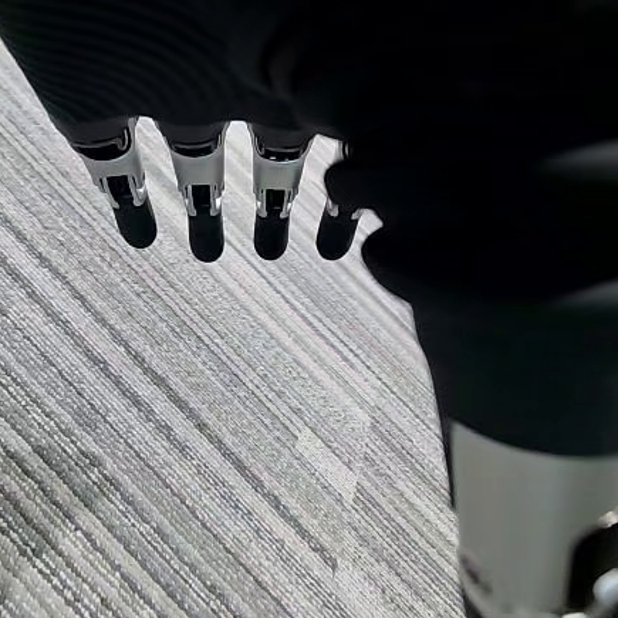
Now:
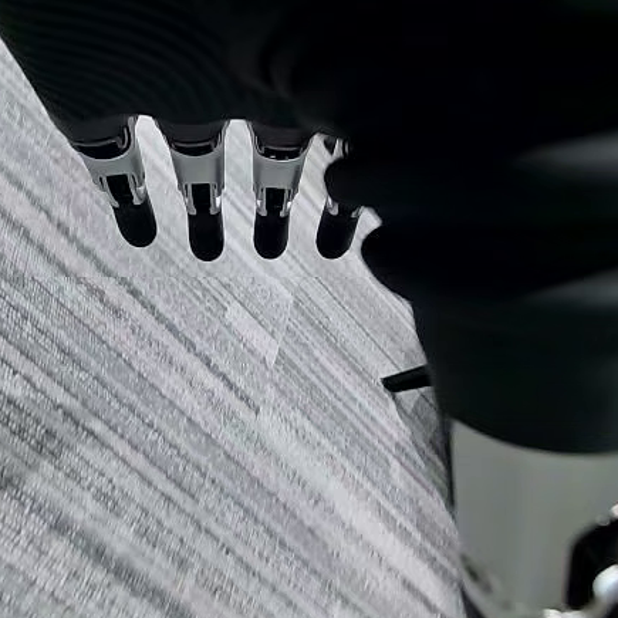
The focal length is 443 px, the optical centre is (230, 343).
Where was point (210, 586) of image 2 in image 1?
out of view
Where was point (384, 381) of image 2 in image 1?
hidden
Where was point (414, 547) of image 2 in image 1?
out of view
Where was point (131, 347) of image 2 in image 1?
[197, 491]
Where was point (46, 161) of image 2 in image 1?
[130, 300]
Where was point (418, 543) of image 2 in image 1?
out of view
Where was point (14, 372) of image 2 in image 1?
[77, 528]
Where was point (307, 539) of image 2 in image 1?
out of view
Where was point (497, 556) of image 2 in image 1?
on the gripper
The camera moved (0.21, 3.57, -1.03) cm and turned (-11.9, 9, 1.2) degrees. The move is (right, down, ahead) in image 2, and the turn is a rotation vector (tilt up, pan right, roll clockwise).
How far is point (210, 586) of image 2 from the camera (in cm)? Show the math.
Match in image 1: out of view, so can't triangulate
Depth by eye ≈ 28.0 cm
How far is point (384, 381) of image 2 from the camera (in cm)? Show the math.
Match in image 1: hidden, so can't triangulate
Depth by eye ≈ 65.9 cm
